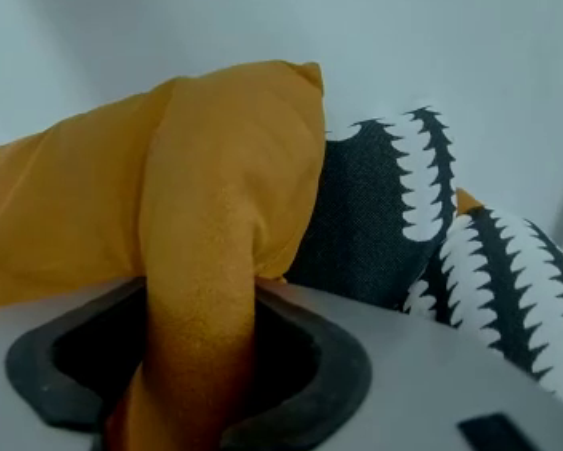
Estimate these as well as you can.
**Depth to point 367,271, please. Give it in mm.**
Roughly 270 mm.

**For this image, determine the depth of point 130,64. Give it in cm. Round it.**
Roughly 20 cm.

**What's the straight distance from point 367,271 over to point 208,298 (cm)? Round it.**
Roughly 22 cm.

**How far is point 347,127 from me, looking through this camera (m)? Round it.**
Roughly 0.28 m.

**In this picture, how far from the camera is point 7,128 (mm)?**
Roughly 215 mm.

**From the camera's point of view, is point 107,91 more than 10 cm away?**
Yep.

